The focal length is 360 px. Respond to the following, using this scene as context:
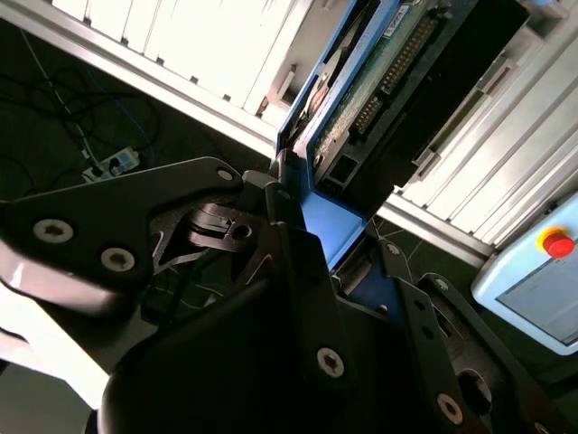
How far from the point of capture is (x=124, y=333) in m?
0.068

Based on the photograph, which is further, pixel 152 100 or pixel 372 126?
pixel 152 100

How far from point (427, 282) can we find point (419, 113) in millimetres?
57

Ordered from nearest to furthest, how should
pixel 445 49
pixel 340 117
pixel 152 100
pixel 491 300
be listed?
1. pixel 445 49
2. pixel 340 117
3. pixel 491 300
4. pixel 152 100

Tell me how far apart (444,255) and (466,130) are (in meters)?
1.232

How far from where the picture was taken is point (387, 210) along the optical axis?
462 millimetres

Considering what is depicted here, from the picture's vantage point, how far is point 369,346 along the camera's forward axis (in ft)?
0.269

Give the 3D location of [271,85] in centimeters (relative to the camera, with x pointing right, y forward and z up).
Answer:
(-1.8, 38.4, 14.0)

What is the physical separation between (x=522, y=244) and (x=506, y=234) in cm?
3.8

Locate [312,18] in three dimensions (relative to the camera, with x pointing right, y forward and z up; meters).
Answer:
(0.025, 0.349, 0.193)

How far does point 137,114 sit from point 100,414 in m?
1.360

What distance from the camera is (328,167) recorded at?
0.419ft

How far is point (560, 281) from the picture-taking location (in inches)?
18.42

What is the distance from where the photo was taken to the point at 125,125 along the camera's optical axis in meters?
1.274

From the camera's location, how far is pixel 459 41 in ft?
0.334

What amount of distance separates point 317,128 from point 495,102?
0.326m

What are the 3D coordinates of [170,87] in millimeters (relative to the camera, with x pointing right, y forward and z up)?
(-132, 399, 143)

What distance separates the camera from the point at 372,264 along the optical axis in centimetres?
12.3

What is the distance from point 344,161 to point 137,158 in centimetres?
134.9

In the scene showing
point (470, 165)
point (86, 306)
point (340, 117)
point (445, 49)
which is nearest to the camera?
point (86, 306)

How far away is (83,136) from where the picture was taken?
51.00 inches

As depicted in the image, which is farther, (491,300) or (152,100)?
(152,100)

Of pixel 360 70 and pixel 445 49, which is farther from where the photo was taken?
pixel 360 70
